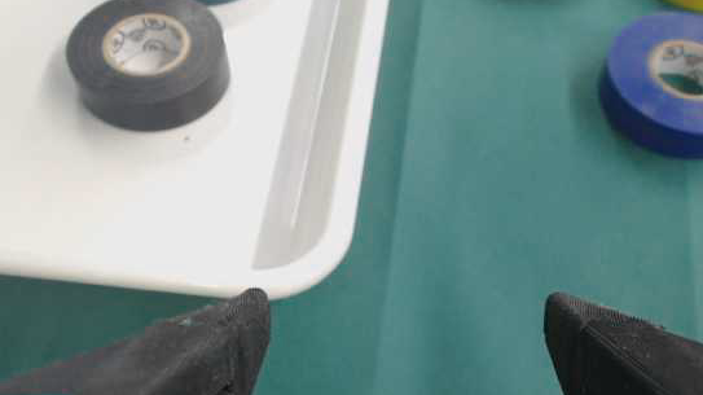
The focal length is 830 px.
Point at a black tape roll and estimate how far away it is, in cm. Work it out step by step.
Position in the image: (145, 55)
Endpoints: (74, 75), (224, 47)
Apparent size = sqrt((224 - 74)^2 + (75 - 47)^2) = 153 px
Real size ≈ 6.4 cm
Distance from the camera = focal length * real size / apparent size = 830 * 6.4 / 153 = 34.7 cm
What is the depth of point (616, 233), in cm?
34.6
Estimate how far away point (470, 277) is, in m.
0.331
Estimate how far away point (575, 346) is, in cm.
14.4
